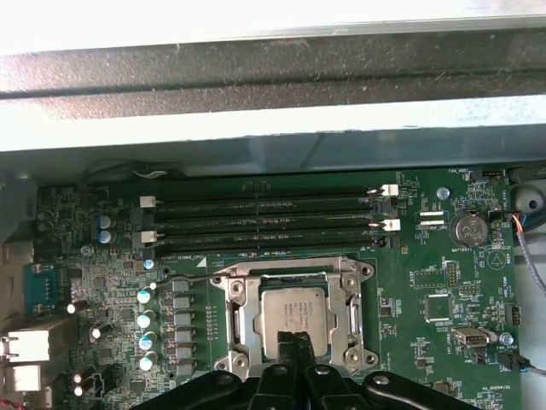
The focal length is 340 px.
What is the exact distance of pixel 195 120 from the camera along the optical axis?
0.214 ft

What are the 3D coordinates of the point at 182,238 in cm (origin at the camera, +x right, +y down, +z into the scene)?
(-5.6, 1.9, 21.1)

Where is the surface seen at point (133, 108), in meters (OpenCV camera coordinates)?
(-0.027, -0.020, 0.065)

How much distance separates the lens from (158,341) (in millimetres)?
212

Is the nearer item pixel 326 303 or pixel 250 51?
pixel 250 51

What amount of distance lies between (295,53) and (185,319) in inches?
7.14

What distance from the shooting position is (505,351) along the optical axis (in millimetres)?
212

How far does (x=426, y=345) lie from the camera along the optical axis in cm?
21.3

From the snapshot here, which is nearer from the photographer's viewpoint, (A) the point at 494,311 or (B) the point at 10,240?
(B) the point at 10,240

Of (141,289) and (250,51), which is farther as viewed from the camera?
(141,289)

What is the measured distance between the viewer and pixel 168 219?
211mm

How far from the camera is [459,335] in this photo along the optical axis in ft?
0.681

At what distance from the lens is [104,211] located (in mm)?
213

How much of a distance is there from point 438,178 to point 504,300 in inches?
3.49

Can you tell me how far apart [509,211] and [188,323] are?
0.215 m

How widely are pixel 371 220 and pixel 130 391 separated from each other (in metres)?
0.186

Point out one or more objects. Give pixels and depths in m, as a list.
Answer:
- chip (293, 310): 0.204 m
- cover (243, 317): 0.205 m

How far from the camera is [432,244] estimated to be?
0.214m
